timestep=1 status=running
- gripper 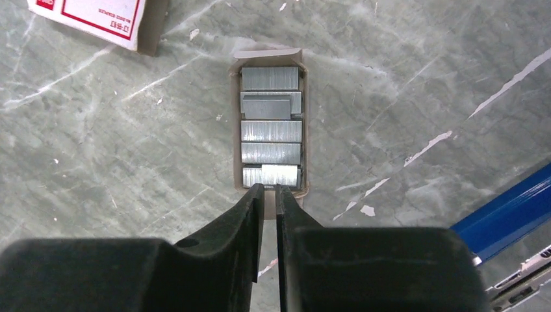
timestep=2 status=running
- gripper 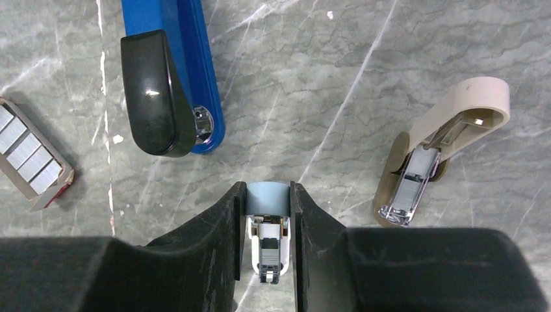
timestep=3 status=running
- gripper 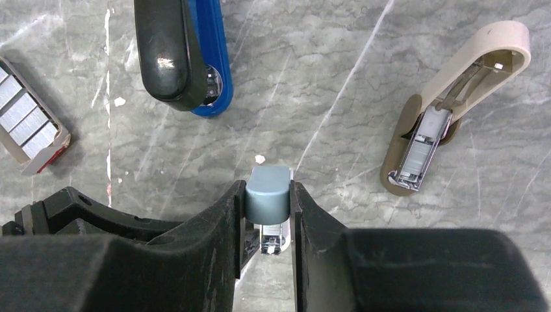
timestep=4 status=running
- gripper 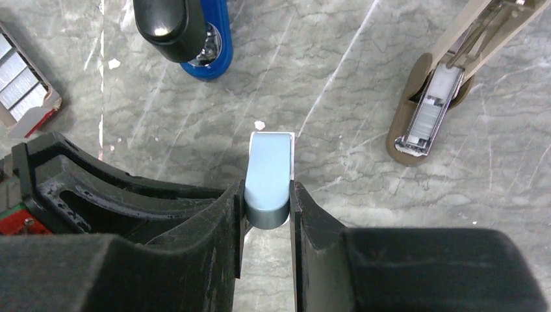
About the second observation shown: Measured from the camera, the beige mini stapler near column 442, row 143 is 15.9 cm away.
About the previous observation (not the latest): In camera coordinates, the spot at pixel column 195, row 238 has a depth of 7.5 cm.
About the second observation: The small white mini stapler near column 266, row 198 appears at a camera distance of 13.1 cm.
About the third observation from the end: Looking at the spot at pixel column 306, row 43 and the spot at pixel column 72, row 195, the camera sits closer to the spot at pixel column 306, row 43.
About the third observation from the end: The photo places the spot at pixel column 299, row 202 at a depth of 10.9 cm.
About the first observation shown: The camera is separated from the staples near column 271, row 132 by 15.8 cm.
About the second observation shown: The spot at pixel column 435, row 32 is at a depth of 17.3 cm.
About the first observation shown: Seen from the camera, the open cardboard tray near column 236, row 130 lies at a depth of 16.8 cm.
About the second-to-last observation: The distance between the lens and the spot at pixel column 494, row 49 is 11.8 cm.
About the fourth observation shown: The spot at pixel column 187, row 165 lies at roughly 20.4 cm from the camera.
